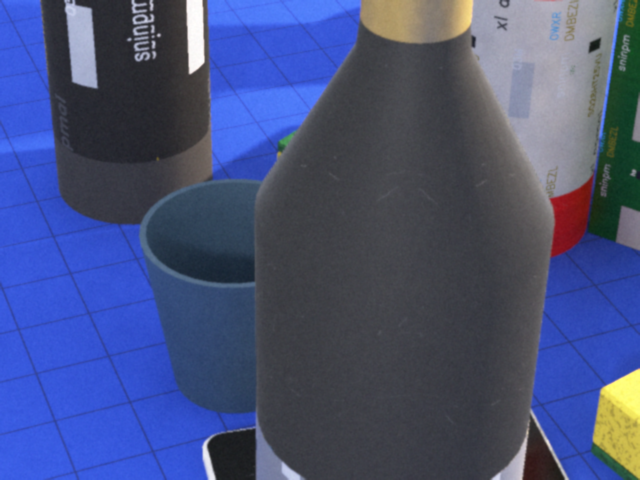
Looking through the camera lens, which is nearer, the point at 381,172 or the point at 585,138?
the point at 381,172

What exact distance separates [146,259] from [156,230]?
30 millimetres

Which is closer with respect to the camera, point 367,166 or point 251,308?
point 367,166

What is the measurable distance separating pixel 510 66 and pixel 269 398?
0.34 meters

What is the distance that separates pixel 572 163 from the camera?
2.616 feet

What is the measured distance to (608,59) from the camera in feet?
2.56

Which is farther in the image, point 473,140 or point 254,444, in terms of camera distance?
point 254,444

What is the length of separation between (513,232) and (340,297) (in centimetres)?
5.1

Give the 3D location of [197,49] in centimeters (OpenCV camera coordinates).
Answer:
(-6.5, -10.0, 81.1)

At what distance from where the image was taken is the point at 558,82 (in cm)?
76.2

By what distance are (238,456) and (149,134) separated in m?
0.21

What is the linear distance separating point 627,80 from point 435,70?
15.72 inches

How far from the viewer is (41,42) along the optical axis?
1015 mm

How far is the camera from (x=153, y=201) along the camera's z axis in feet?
2.76

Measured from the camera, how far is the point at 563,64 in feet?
2.48

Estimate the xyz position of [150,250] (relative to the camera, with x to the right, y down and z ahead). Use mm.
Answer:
(-75, 5, 685)

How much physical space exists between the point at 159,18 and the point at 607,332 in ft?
0.91

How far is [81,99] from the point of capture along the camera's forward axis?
80.7 cm

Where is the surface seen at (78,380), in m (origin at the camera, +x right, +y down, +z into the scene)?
(-0.116, 0.068, 0.741)

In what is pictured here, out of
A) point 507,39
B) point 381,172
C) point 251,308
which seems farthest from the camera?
point 507,39

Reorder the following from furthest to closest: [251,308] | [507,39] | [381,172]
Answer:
[507,39]
[251,308]
[381,172]

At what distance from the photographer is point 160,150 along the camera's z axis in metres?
0.82

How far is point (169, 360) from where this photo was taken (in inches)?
29.68
